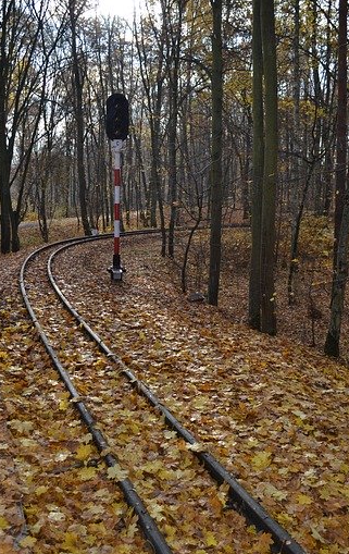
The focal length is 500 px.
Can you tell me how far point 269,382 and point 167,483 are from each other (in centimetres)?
314

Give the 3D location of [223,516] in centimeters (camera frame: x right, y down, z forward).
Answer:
(42, 208, 444)

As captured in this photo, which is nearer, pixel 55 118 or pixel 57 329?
pixel 57 329

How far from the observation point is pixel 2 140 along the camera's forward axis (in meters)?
20.6

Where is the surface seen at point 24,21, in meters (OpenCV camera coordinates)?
(-6.74, -11.48, 21.82)

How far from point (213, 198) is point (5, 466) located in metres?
9.61

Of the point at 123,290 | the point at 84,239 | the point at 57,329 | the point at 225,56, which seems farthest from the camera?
the point at 84,239

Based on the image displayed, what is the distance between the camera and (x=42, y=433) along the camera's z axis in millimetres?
5575

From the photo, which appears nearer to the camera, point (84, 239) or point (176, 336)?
point (176, 336)

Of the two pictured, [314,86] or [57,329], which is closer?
[57,329]

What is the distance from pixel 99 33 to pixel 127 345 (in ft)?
92.0

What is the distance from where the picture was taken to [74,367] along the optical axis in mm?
7499

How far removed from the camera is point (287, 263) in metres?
21.8

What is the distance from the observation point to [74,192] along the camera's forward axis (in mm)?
54708

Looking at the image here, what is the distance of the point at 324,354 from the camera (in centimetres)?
1085

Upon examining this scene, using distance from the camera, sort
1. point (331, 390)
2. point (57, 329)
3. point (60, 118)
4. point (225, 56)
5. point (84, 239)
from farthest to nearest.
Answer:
point (60, 118) > point (84, 239) > point (225, 56) > point (57, 329) > point (331, 390)

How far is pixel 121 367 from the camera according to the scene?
7525 millimetres

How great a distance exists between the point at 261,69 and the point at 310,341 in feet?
22.2

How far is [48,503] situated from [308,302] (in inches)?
541

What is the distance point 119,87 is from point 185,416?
3481 centimetres

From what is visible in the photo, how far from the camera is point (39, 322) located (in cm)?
943

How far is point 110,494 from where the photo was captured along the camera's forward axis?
4559mm

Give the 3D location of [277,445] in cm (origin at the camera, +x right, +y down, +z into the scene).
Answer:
(116, 189, 573)
